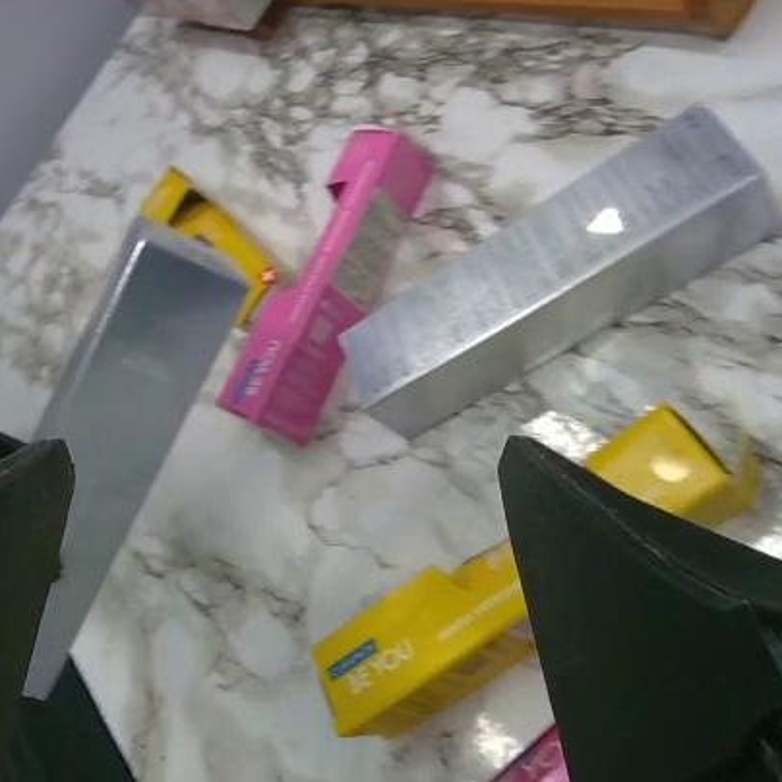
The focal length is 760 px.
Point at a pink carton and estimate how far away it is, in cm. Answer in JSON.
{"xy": [279, 384], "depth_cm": 35.6}
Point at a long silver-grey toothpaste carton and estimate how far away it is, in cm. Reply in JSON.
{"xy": [676, 204], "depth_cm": 26.6}
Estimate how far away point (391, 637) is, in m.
0.269
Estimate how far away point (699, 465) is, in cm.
22.9
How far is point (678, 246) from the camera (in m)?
0.273
